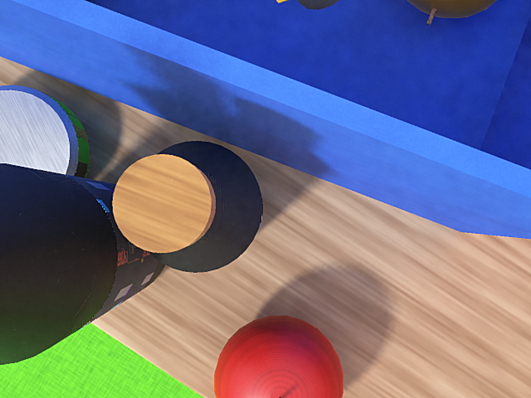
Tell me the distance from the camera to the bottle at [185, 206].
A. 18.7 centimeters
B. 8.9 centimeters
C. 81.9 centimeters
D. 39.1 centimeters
A
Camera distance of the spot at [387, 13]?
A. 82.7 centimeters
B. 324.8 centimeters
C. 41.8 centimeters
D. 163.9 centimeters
C
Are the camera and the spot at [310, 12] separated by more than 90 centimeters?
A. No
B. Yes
A
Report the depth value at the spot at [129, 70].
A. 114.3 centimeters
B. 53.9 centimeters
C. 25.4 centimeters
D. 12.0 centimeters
C
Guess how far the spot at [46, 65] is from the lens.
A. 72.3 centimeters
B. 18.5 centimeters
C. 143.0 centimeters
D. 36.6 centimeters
D
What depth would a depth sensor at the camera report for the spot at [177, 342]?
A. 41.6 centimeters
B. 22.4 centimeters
A
